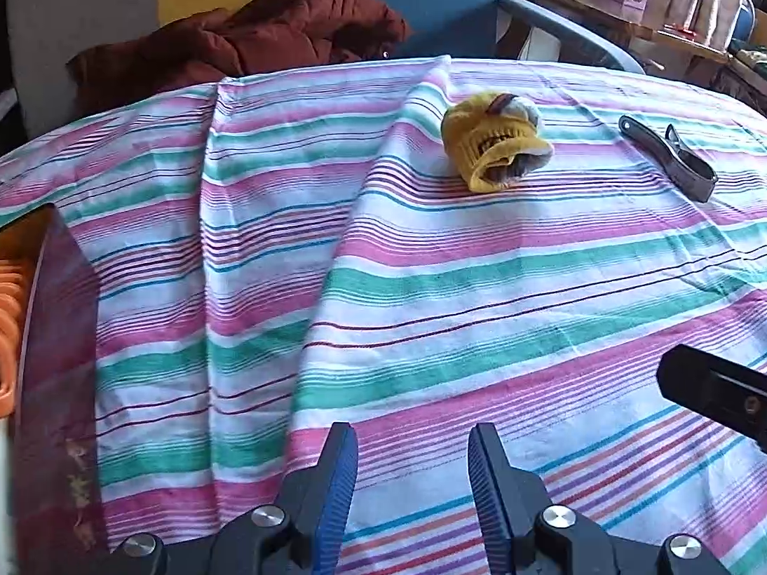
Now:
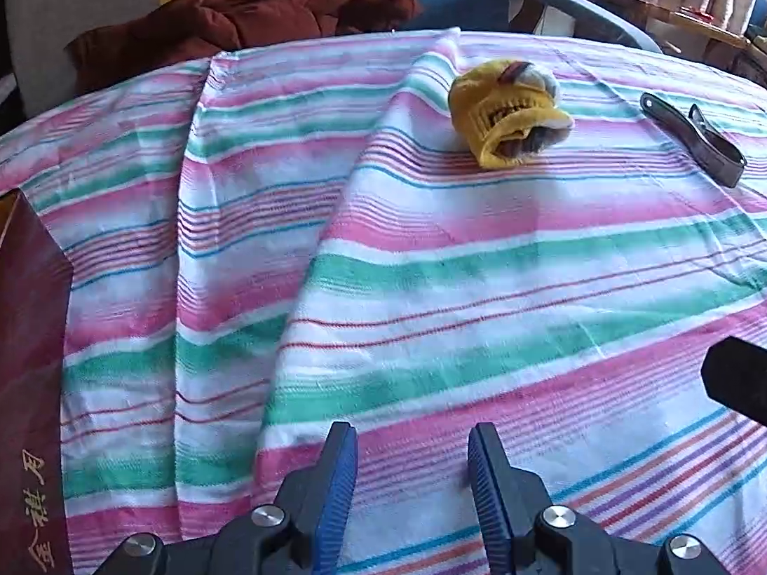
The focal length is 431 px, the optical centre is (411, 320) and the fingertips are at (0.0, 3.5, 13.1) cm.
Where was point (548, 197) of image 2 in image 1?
[530, 217]
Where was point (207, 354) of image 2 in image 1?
[234, 355]
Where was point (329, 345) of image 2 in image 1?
[344, 345]
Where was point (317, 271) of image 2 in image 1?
[332, 282]
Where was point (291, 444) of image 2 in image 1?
[318, 426]
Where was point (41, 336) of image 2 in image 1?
[75, 339]
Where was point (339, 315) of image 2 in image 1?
[352, 320]
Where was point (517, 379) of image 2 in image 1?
[504, 373]
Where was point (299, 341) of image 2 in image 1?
[321, 340]
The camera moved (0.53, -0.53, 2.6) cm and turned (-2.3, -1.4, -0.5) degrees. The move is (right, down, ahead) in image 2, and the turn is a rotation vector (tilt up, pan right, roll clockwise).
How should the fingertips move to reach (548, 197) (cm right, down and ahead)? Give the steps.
In image 1: (530, 217)
Lens distortion: small
Without the rotation = (530, 217) rotated by (2.3, 1.4, 0.5) degrees = (544, 199)
Parallax in x = 544 - 548 = -4 px, too small to triangulate
Depth by eye ≈ 20.6 cm
Right of the camera ≈ 6.9 cm
Down from the camera ≈ -6.2 cm
From the fingertips = (right, down, depth) - fingertips = (6.9, -6.2, 20.6) - (0.0, 3.5, 13.1) = (6.9, -9.7, 7.5) cm
Would the fingertips close on that exact spot? no
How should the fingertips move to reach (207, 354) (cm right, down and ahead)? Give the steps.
In image 1: (234, 355)
Lens distortion: too large to triangulate
Depth by eye ≈ 14.2 cm
Right of the camera ≈ -7.3 cm
Down from the camera ≈ 1.2 cm
From the fingertips = (right, down, depth) - fingertips = (-7.3, 1.2, 14.2) - (0.0, 3.5, 13.1) = (-7.3, -2.3, 1.1) cm
Would the fingertips close on that exact spot? no
